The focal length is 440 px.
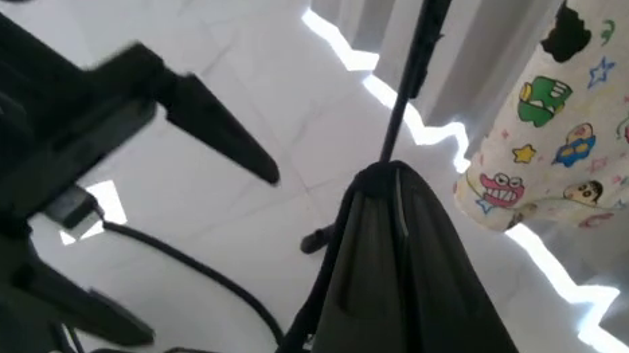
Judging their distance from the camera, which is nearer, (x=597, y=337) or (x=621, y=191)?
(x=621, y=191)

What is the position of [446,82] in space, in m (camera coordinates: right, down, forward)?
(0.382, -0.271, 1.229)

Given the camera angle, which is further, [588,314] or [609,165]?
[588,314]

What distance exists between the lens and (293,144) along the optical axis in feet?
4.244

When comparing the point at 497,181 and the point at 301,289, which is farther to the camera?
the point at 301,289

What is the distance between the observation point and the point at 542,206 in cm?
47.1

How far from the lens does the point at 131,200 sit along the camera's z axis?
1166mm

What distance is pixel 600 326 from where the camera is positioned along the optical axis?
98.7 cm

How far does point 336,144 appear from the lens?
1293 millimetres

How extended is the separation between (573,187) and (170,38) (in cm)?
143.4

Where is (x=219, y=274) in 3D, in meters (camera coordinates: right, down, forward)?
(-0.226, 0.237, 1.062)

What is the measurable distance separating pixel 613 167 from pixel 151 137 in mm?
1172

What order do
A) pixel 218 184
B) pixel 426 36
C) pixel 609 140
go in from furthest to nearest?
pixel 218 184 > pixel 426 36 > pixel 609 140

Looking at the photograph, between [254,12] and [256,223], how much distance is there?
2.843 feet

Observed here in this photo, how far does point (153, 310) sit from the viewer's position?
3.295 ft

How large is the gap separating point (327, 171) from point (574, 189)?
828mm

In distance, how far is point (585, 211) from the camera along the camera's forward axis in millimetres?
478

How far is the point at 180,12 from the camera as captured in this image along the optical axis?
1.632 m

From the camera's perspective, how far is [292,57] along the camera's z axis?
149.4 cm

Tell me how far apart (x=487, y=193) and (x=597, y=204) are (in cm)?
13.9

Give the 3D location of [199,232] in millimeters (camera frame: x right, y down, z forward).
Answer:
(-289, 144, 1124)

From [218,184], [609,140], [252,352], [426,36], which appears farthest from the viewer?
[218,184]

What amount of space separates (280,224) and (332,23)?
826 mm
